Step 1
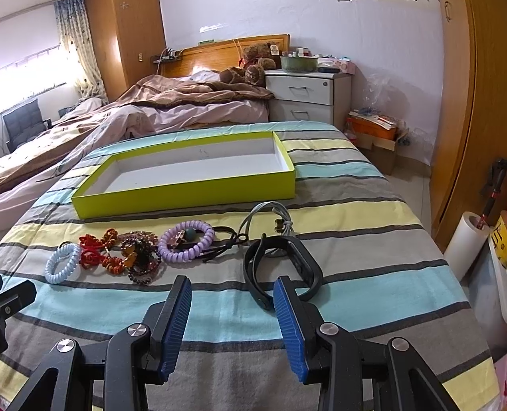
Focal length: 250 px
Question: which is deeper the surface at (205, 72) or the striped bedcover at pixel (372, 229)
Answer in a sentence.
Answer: The surface at (205, 72) is further.

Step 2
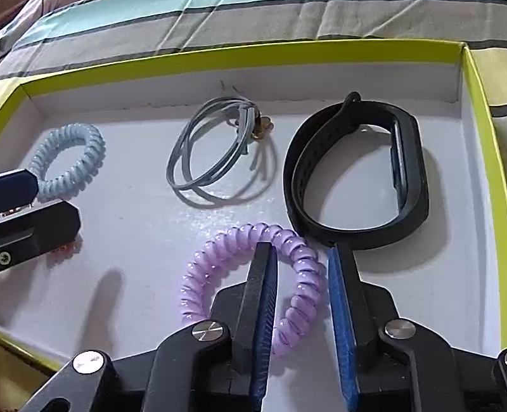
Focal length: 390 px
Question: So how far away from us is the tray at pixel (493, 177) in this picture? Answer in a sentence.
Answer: I'd say 0.110 m.

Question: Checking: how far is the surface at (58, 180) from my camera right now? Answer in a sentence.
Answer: The surface at (58, 180) sits about 0.196 m away.

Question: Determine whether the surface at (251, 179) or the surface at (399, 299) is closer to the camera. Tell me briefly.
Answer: Should be the surface at (399, 299).

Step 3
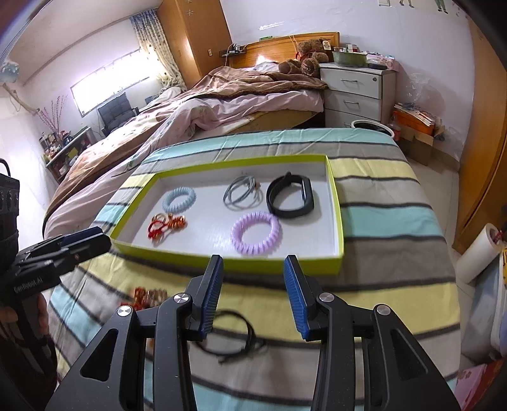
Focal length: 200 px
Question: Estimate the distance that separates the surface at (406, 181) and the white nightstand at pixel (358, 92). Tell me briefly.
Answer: Best guess: 0.946 m.

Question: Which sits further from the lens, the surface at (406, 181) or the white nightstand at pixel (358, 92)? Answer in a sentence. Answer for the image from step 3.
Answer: It's the white nightstand at pixel (358, 92).

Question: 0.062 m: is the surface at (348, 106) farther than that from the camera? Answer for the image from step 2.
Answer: yes

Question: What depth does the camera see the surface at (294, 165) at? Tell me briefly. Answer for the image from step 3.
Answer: Depth: 0.251 m.

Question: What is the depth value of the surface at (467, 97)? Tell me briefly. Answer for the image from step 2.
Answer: Maybe 0.139 m.

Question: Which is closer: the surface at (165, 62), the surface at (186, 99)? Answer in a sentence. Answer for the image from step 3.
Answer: That's the surface at (186, 99).

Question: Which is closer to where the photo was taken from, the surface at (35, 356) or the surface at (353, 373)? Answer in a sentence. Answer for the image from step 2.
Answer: The surface at (353, 373) is the nearer one.

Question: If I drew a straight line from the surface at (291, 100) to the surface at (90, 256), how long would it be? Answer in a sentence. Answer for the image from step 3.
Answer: I'd say 1.043 m.

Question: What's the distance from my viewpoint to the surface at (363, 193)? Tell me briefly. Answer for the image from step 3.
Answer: About 0.214 m.

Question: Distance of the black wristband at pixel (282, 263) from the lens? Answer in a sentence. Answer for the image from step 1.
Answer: The camera is 0.198 m from the black wristband at pixel (282, 263).

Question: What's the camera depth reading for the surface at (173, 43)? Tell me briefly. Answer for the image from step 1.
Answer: Roughly 2.097 m.

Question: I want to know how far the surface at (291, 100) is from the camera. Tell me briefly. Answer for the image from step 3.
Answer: Close to 0.882 m.

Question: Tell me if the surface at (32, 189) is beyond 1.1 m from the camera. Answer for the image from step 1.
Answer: no

